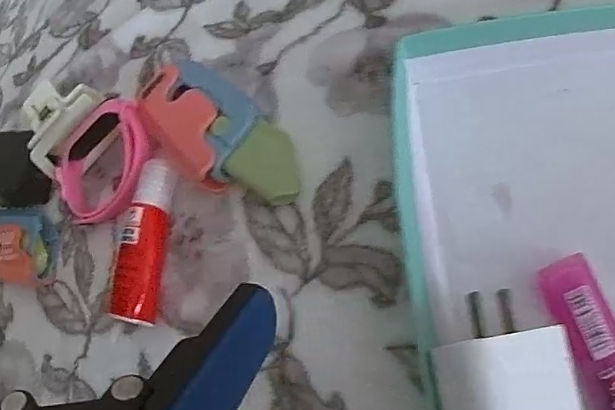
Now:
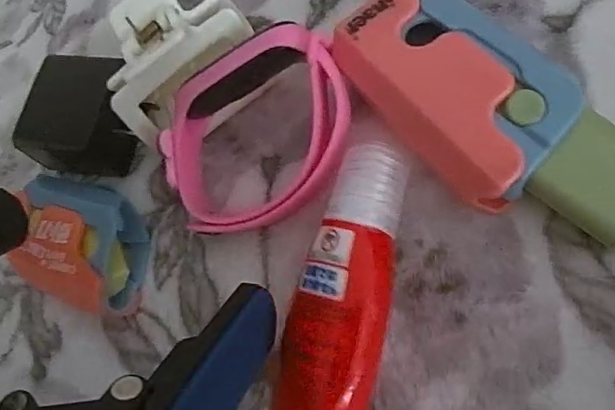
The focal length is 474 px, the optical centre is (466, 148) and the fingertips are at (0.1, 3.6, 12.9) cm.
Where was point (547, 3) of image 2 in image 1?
[262, 56]
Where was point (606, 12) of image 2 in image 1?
[296, 54]
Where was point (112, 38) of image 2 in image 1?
[27, 118]
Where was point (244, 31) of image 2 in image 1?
[93, 105]
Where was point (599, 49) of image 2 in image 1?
[286, 81]
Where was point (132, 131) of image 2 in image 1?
[44, 173]
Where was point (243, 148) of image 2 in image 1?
[104, 174]
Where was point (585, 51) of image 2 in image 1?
[278, 84]
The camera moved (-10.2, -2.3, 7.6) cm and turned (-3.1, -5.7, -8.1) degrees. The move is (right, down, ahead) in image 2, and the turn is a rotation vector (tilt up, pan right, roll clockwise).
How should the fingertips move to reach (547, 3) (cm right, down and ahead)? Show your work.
Match in image 1: (262, 56)
Lens distortion: too large to triangulate
Depth by eye ≈ 15.5 cm
Right of the camera ≈ 2.8 cm
Down from the camera ≈ -5.0 cm
Offset = (right, down, depth) - fingertips = (2.8, -5.0, 15.5) - (0.1, 3.6, 12.9) = (2.7, -8.6, 2.6) cm
Between the fingers? no
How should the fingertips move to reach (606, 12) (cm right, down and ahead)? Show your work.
Match in image 1: (296, 54)
Lens distortion: too large to triangulate
Depth by eye ≈ 15.2 cm
Right of the camera ≈ 4.8 cm
Down from the camera ≈ -4.6 cm
Offset = (right, down, depth) - fingertips = (4.8, -4.6, 15.2) - (0.1, 3.6, 12.9) = (4.7, -8.2, 2.3) cm
Between the fingers? no
